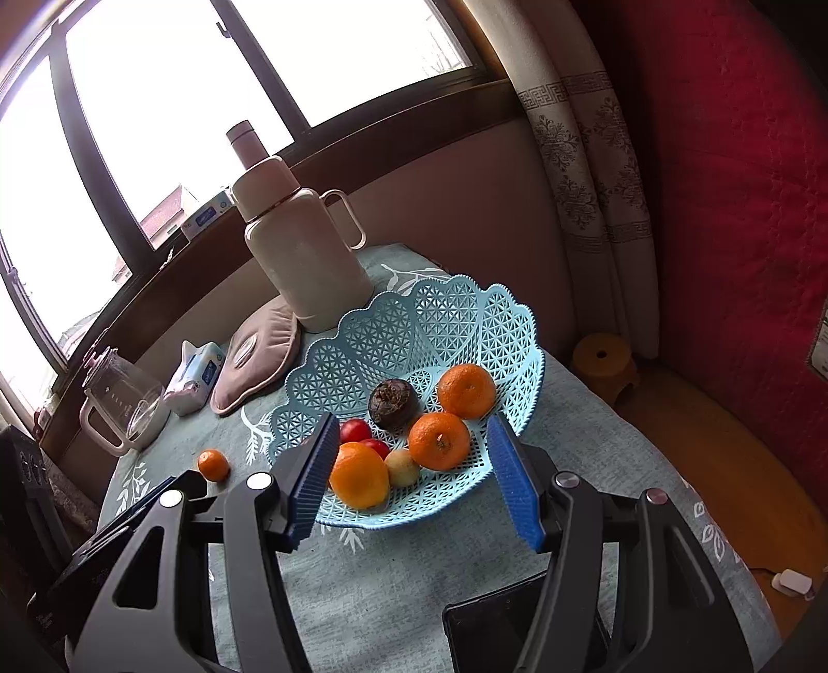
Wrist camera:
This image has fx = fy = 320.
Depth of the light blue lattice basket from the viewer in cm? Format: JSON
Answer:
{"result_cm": 28.4}
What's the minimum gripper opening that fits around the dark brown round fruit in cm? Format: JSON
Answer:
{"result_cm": 4.1}
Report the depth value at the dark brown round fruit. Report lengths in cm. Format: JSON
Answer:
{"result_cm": 23.8}
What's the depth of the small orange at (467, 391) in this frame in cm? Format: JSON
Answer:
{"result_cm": 20.7}
